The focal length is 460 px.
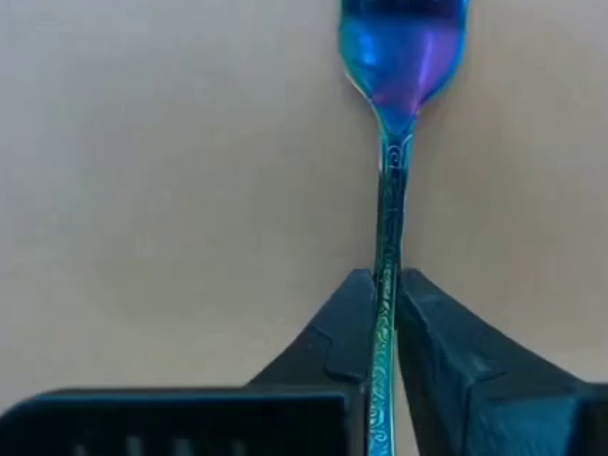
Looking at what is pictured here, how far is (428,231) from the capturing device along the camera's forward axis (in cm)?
11.3

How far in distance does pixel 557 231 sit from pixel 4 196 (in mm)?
144

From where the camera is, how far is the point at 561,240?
0.107m

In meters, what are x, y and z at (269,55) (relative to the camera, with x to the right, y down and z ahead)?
(-0.008, -0.039, 0.106)

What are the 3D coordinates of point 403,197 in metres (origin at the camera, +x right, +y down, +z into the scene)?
(0.022, -0.007, 0.100)

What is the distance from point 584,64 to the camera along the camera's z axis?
94 mm

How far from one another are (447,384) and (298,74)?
74 mm

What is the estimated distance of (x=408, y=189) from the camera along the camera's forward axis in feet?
0.364

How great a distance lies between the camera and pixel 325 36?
101mm

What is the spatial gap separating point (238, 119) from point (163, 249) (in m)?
0.042

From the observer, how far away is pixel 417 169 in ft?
0.357

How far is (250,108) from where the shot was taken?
0.111 m

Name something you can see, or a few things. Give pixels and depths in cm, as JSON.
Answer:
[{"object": "fork", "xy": [394, 63], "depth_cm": 9.1}]

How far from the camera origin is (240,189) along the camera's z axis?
118 millimetres

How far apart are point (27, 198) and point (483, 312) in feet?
0.410

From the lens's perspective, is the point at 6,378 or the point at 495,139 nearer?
the point at 495,139
